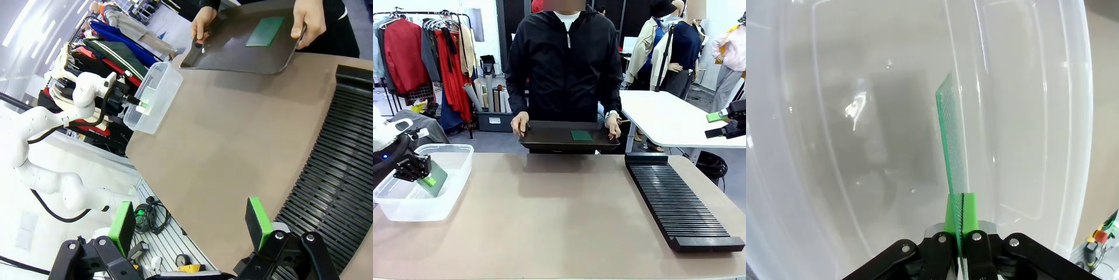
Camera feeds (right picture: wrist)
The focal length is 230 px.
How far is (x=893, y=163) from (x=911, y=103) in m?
0.053

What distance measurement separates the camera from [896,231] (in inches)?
8.39

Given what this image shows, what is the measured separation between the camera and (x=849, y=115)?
0.176 meters

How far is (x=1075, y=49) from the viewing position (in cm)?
12.8

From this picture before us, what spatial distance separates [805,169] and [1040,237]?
22.0cm

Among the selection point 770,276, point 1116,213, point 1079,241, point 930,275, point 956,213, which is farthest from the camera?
point 1116,213

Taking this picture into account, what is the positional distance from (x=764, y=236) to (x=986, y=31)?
282mm

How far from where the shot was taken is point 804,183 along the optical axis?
0.562 ft

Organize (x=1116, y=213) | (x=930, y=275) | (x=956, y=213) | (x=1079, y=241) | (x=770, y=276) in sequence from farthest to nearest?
(x=1116, y=213), (x=1079, y=241), (x=770, y=276), (x=956, y=213), (x=930, y=275)

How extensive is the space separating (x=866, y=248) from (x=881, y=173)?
80mm

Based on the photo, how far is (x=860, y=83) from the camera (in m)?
0.174

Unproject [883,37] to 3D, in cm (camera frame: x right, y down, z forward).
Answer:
(-4.0, -8.2, 17.2)

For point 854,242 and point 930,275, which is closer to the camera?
point 930,275

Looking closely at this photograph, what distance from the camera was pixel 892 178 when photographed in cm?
20.1

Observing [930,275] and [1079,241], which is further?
[1079,241]

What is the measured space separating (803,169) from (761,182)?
0.138 ft

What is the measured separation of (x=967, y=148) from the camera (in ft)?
0.732

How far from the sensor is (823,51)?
157 millimetres

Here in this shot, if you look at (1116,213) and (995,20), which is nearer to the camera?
(995,20)

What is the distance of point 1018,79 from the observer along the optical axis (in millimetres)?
187

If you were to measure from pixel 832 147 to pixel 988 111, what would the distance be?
0.147 metres

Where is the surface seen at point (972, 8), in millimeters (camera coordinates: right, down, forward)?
(36, -123, 194)

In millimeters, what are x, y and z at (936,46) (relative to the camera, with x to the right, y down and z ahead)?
(3, -80, 190)
